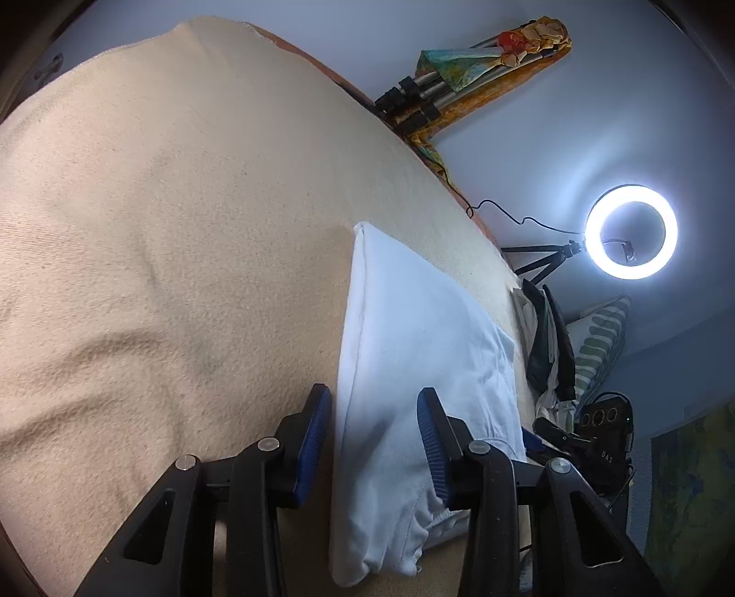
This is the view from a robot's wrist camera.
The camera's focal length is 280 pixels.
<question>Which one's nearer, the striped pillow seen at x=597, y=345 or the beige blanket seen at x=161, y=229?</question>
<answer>beige blanket</answer>
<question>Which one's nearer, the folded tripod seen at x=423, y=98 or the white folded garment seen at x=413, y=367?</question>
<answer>white folded garment</answer>
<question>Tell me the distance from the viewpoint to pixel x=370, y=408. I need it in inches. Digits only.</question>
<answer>5</answer>
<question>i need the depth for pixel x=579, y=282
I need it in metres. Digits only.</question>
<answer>0.74</answer>
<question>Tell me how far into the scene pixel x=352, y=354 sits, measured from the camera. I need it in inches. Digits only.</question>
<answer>5</answer>
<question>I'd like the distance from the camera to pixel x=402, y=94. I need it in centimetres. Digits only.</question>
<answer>31</answer>
